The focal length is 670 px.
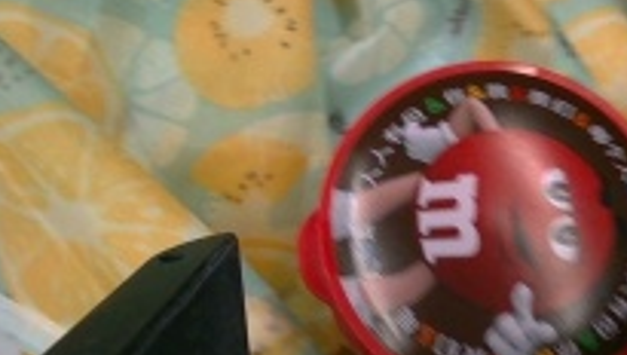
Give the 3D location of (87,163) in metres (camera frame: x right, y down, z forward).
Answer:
(-0.044, -0.002, 0.146)

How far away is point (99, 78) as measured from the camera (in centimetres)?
18.3

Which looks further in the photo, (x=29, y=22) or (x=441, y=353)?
(x=29, y=22)

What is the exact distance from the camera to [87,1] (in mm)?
186

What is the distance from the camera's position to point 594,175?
0.116 metres

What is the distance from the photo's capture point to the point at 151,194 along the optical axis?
14.5 cm

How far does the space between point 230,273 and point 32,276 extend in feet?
0.229

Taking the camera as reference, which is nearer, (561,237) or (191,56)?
(561,237)

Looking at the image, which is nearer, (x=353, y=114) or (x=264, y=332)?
(x=264, y=332)

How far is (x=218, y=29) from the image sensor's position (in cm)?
18.6

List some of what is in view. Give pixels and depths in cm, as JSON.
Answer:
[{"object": "bag", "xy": [178, 50], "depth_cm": 19.1}, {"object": "tin", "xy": [493, 234], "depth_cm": 11.4}]

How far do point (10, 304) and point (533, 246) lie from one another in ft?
0.353

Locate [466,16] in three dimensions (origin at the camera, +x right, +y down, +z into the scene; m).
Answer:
(0.046, -0.048, 0.198)

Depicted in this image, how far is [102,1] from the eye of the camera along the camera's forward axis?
0.617 feet

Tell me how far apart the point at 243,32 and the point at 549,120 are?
0.091m

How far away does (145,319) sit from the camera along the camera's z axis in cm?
7.4

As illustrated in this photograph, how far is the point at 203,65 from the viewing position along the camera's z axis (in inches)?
7.37

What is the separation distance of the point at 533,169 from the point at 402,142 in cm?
2.5
